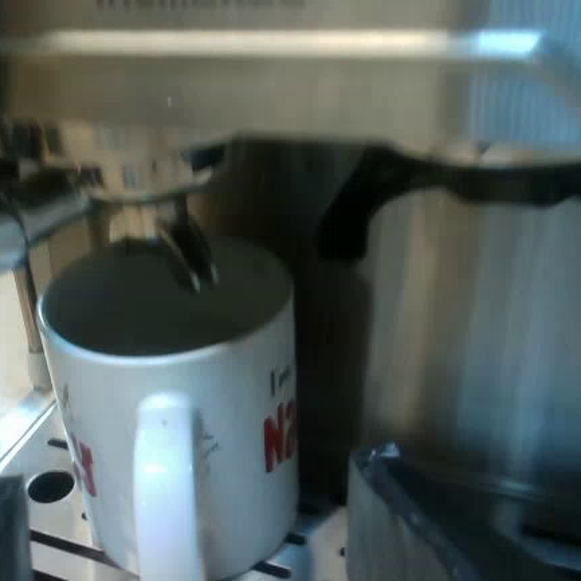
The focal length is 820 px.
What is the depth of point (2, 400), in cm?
46.8
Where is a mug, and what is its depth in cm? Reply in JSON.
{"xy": [175, 379], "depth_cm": 23.1}
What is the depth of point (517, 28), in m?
0.12
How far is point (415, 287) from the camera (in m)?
0.27
